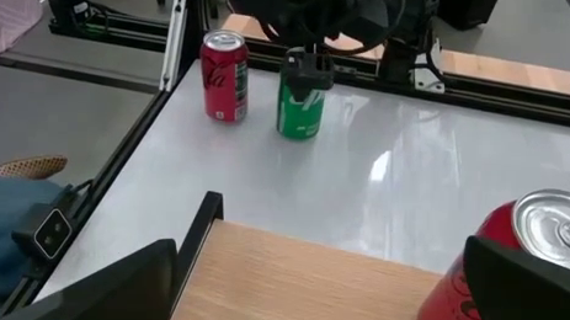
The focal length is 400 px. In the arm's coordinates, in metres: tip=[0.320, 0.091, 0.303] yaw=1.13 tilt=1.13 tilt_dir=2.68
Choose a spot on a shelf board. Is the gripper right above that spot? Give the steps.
Shelf board: at (309, 307)
Spot straight below the gripper: below the picture
Gap right in the picture ≈ 0.016 m
Gap up in the picture ≈ 0.069 m
Picture right, in the arm's axes = (cos(yaw), sin(yaw)) = (cos(1.13), sin(1.13)) = (0.427, 0.904)
Picture up, in the arm's axes = (-sin(yaw), cos(yaw)) = (-0.904, 0.427)
Move = gap right * picture right + gap up * picture up = 0.016 * (0.427, 0.904) + 0.069 * (-0.904, 0.427) = (-0.056, 0.044) m
Target = tip + move = (0.320, 0.091) + (-0.056, 0.044) = (0.264, 0.135) m
Distance to move = sqrt((-0.056)^2 + 0.044^2) = 0.071 m
Lined up (within 0.02 m)? 0.071 >= 0.02, so no
